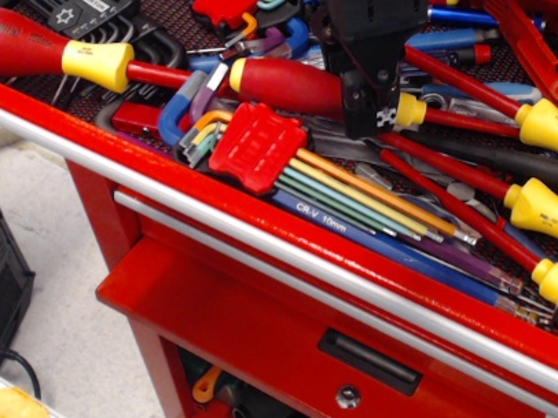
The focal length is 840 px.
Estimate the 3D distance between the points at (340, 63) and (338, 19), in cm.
6.3
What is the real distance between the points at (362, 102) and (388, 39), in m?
0.035
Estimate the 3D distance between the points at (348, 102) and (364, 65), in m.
0.028
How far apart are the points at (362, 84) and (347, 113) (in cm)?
2.5
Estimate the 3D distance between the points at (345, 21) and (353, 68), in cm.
3.6
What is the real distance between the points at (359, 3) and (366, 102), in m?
0.053
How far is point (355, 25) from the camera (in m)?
0.414
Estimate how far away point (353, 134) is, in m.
0.447
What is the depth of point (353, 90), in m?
0.419
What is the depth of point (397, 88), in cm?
42.8
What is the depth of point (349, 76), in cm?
42.2
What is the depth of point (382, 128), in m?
0.458
